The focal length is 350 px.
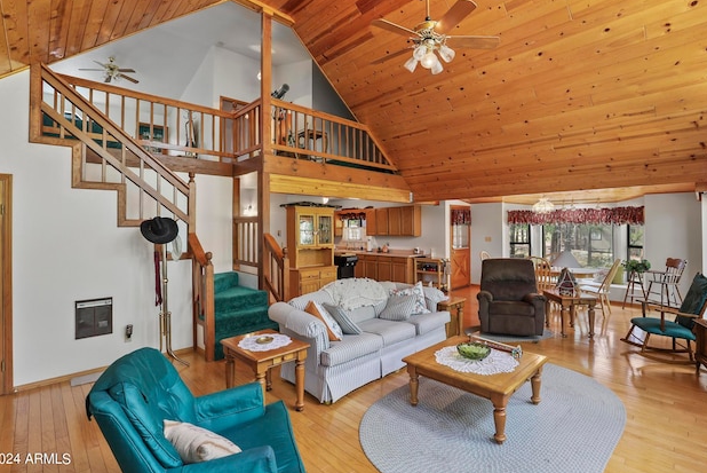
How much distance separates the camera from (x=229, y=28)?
6.03 metres

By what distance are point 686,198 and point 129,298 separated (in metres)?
8.68

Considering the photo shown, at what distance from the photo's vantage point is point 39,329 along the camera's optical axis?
337 cm

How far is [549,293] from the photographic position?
5.30 m

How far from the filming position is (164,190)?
14.5 ft

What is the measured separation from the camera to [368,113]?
5789mm

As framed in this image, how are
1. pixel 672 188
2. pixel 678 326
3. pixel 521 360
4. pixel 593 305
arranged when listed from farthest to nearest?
pixel 672 188 → pixel 593 305 → pixel 678 326 → pixel 521 360

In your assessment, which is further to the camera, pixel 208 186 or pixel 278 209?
pixel 278 209

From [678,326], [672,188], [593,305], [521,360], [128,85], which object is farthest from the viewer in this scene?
[128,85]

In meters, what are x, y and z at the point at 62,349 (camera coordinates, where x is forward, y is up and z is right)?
(3.48, -1.13, -2.90)

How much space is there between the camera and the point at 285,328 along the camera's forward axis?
3484 mm

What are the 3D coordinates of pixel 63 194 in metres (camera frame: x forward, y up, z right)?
(3.52, 0.42, -2.91)

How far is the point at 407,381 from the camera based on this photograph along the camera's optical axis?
11.6 feet

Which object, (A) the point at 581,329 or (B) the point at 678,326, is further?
(A) the point at 581,329

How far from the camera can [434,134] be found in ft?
17.9

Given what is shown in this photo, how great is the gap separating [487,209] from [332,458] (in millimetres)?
7767

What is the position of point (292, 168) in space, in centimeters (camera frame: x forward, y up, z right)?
(502, 97, -88)

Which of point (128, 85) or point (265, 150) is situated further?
point (128, 85)

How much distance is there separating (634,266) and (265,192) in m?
6.35

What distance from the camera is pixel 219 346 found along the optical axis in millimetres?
4095

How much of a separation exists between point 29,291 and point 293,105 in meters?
3.75

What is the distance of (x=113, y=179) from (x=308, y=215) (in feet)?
10.7

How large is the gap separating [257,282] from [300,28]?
3.79 meters
